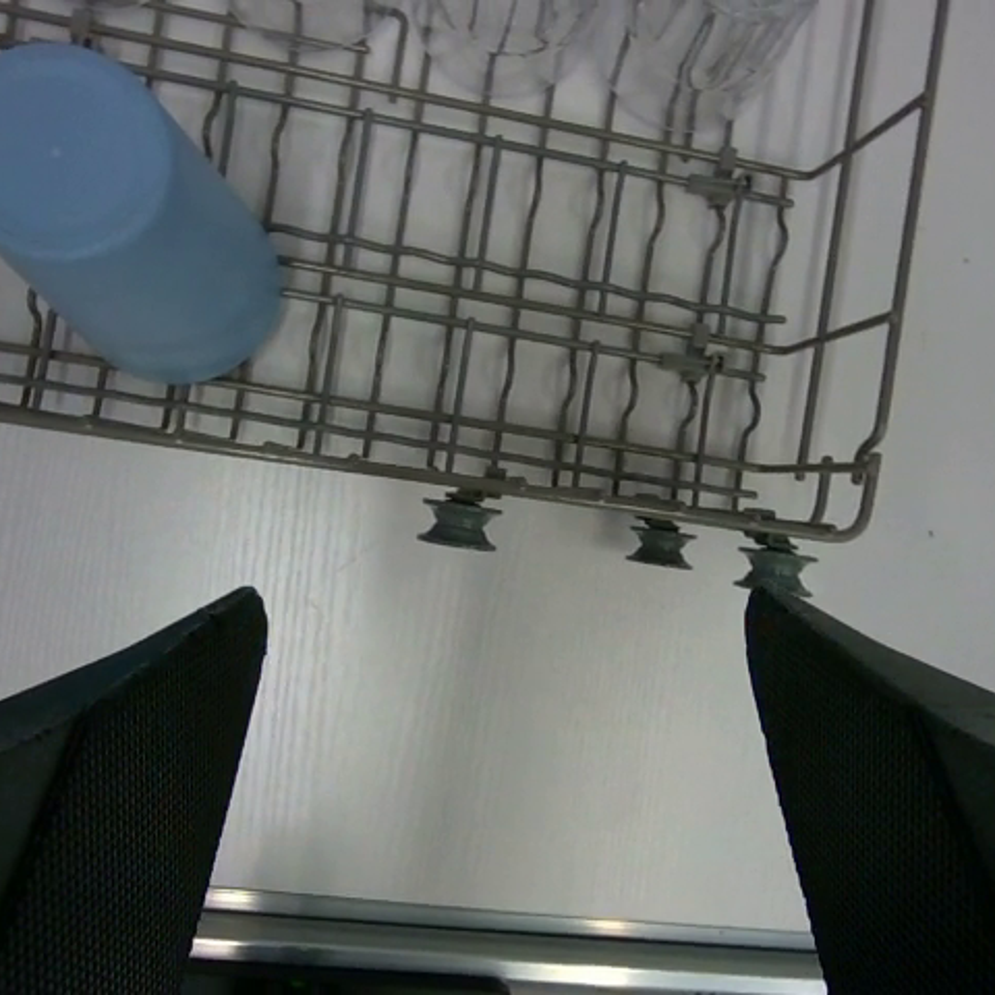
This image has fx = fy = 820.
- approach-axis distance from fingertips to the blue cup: 12 centimetres
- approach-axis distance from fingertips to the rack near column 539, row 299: 23 centimetres
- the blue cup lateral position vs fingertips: 11 centimetres to the left
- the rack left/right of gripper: right
